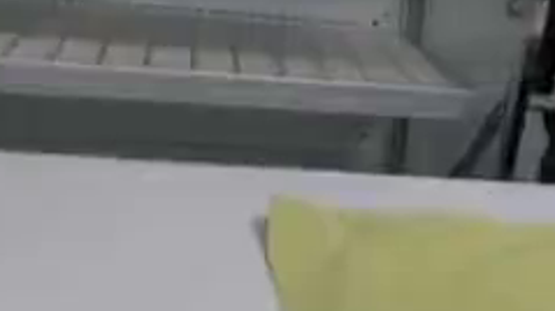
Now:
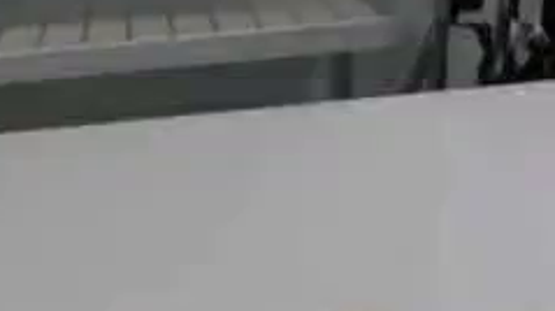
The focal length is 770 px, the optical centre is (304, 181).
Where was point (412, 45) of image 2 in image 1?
[476, 120]
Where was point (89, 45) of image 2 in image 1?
[150, 69]
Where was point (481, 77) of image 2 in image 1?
[544, 164]
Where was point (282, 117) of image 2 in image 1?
[354, 183]
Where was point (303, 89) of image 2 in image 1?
[354, 147]
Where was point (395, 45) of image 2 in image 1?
[460, 118]
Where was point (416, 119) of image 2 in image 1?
[502, 209]
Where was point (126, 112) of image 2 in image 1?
[173, 142]
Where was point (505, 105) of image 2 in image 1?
out of view
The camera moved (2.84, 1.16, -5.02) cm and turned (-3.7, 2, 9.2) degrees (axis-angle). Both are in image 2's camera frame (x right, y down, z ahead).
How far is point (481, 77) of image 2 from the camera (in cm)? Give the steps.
Same point in image 1: (544, 164)
Lens distortion: small
Without the rotation = (544, 164) rotated by (3.7, -2, -9.2) degrees = (506, 79)
Parallax in x = 506 - 481 = 25 px
Pixels from centre = 506 - 304 = 202 px
Depth = (focal length * move right - pixels from centre * move ahead) / parallax = (770 * 2.84 - 202 * (-5.02)) / 25 = (2186.8 - (-1014.04)) / 25 = 3200.84 / 25 = 128.0 cm
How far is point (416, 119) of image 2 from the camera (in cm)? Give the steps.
Same point in image 1: (502, 209)
Lens distortion: small
Without the rotation = (502, 209) rotated by (3.7, -2, -9.2) degrees = (472, 130)
Parallax in x = 472 - 416 = 56 px
Pixels from centre = 472 - 304 = 168 px
Depth = (focal length * move right - pixels from centre * move ahead) / parallax = (770 * 2.84 - 168 * (-5.02)) / 56 = (2186.8 - (-843.36)) / 56 = 3030.16 / 56 = 54.1 cm
